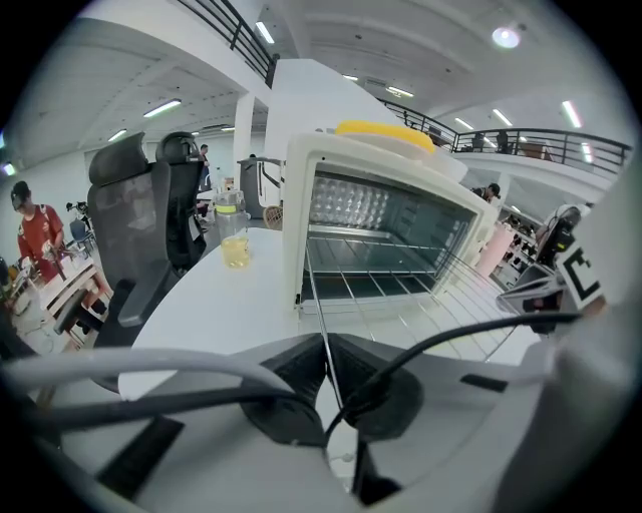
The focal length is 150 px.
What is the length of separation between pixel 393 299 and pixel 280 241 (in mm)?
364

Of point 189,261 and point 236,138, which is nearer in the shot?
point 189,261

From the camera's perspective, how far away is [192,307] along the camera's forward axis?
22.4cm

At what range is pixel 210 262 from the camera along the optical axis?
34.1 centimetres

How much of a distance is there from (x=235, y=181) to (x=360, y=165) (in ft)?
10.309

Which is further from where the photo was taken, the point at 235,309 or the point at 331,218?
the point at 331,218

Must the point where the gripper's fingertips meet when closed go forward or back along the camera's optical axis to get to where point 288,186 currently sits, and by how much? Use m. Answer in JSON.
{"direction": "forward", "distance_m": 0.029}

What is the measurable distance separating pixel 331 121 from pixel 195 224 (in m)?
3.412

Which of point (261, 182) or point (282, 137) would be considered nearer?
point (261, 182)

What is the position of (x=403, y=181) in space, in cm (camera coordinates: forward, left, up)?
(15.8, -9.8, 9.1)

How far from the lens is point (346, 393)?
81 millimetres

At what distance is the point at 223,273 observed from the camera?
1.035 ft

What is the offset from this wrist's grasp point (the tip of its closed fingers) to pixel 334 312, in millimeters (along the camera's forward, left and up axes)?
(153, -14, -48)

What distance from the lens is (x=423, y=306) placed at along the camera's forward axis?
0.329 m

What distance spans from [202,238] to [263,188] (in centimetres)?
185.3

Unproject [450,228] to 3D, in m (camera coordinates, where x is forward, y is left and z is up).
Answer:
(0.268, -0.281, 0.061)

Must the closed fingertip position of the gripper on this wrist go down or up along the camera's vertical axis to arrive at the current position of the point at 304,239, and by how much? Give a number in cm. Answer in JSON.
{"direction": "up", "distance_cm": 7.4}

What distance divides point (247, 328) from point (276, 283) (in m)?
0.115

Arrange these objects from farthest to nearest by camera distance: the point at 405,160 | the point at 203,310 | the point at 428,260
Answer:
the point at 428,260 > the point at 203,310 > the point at 405,160

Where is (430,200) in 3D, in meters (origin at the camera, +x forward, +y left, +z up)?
(0.320, -0.273, 0.141)

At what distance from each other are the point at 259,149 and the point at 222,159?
1.169 metres

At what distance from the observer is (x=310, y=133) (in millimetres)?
114

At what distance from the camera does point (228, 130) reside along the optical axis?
3.043 m

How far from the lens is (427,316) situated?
30.4 cm

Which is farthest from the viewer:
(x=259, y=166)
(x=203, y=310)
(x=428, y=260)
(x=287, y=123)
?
(x=287, y=123)

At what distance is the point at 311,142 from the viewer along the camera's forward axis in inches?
4.66

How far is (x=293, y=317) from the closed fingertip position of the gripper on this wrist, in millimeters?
152
